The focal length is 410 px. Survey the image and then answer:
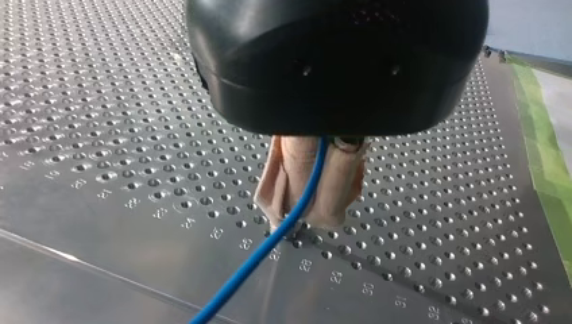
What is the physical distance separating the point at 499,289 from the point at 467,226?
0.194 feet

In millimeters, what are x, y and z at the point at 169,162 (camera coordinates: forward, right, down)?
(309, -92, -9)

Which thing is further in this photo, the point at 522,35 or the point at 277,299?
the point at 522,35

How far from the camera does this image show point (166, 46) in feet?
1.602

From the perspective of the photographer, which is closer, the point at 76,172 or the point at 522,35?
the point at 76,172

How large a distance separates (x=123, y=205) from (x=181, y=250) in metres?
0.054

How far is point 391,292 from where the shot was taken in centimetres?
24.8

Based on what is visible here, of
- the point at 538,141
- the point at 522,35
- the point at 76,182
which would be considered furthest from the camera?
the point at 522,35

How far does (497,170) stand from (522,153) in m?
0.066

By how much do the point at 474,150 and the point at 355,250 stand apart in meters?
0.221

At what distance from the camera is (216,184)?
0.301 metres

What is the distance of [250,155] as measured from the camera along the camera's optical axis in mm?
336

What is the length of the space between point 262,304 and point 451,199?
0.194 m

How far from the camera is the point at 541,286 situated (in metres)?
0.276

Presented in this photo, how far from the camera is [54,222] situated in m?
0.243

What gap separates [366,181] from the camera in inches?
13.27

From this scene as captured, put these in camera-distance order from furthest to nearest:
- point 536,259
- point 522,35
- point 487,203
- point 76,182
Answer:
point 522,35
point 487,203
point 536,259
point 76,182

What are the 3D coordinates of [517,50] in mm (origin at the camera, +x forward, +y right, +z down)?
(752, 414, -227)

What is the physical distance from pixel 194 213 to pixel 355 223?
0.367ft

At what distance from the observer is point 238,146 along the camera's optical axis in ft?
1.130

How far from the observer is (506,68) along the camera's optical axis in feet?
2.234

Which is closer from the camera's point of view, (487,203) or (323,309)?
(323,309)

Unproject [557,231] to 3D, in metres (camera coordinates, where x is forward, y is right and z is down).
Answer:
(0.331, 0.215, 0.046)
